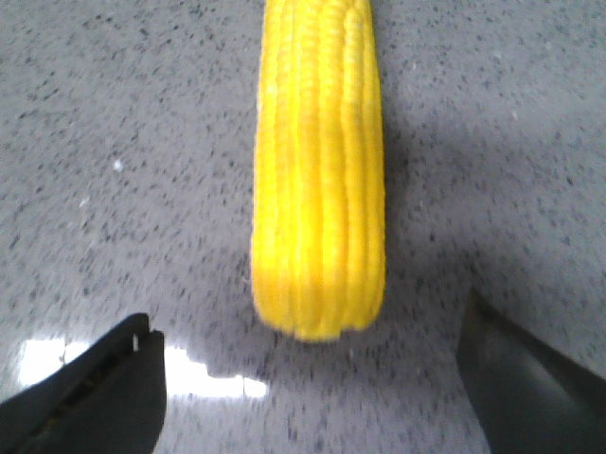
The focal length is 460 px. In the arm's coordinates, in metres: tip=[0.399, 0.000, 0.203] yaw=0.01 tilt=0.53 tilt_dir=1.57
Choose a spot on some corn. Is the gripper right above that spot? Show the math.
Corn: pixel (318, 222)
Spot straight below the gripper: (310, 331)
Gap right in the image ≈ 0.003 m
Gap up in the image ≈ 0.036 m
Image right, in the arm's axes = (cos(yaw), sin(yaw)) = (cos(0.01), sin(0.01)) = (1.000, 0.010)
Image up, in the arm's axes = (-sin(yaw), cos(yaw)) = (-0.010, 1.000)
Move = gap right · image right + gap up · image up = 0.003 · (1.000, 0.010) + 0.036 · (-0.010, 1.000) = (0.003, 0.036) m
Goal = tip + move = (0.399, 0.000) + (0.003, 0.036) = (0.402, 0.036) m
Length of the move = √(0.003² + 0.036²) = 0.036 m
Lined up (within 0.02 m)? 0.036 ≥ 0.02, so no
